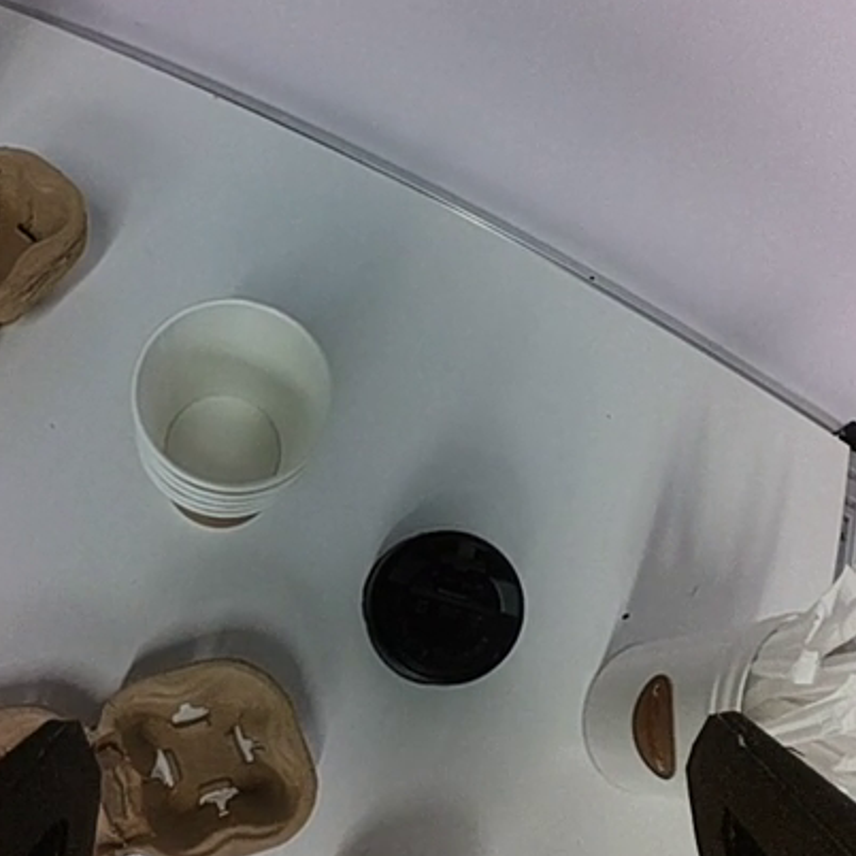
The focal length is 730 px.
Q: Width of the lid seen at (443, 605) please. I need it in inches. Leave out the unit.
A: 3.5
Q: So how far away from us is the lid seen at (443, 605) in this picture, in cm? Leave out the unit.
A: 39.6
